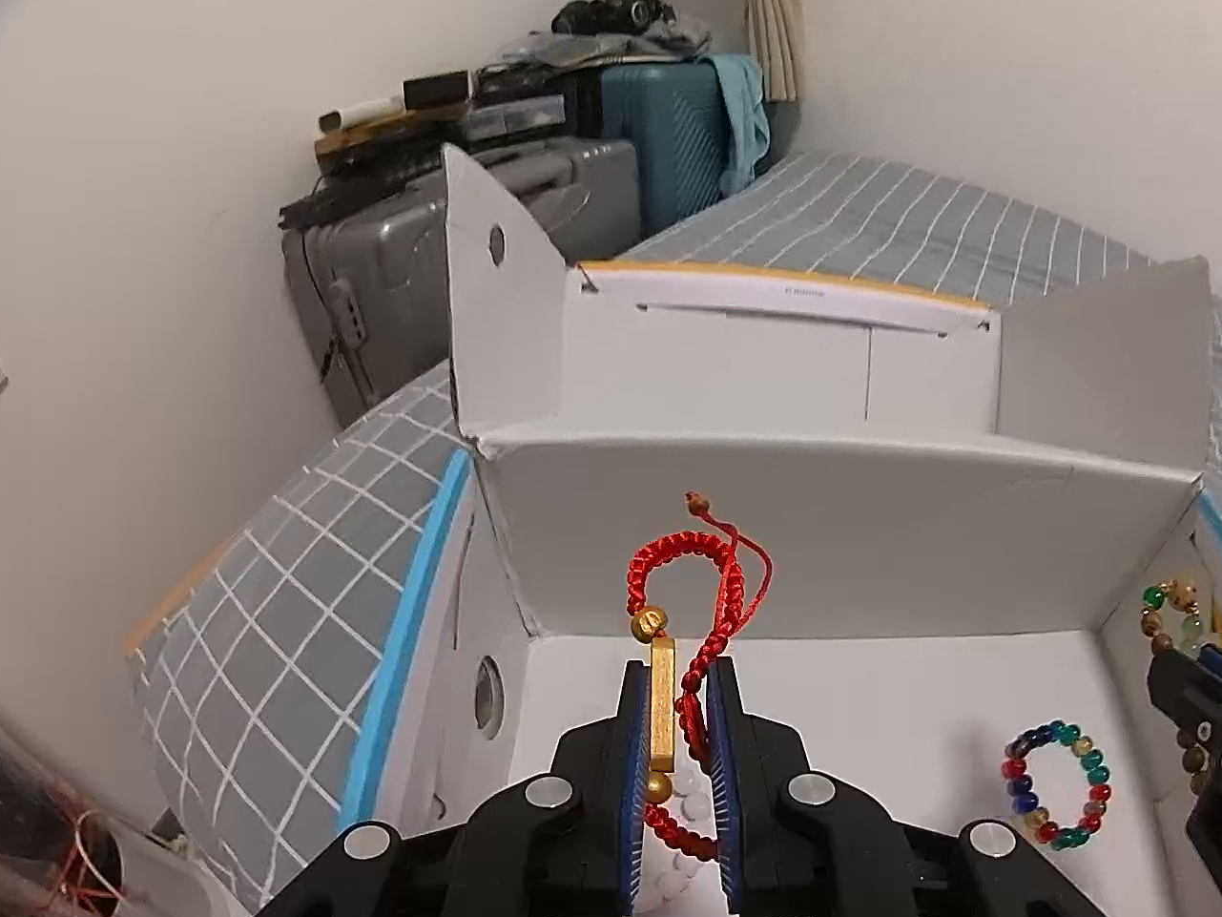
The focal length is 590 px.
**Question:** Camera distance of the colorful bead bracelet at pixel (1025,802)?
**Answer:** 0.212 m

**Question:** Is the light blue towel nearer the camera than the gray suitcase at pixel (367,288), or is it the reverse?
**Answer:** The gray suitcase

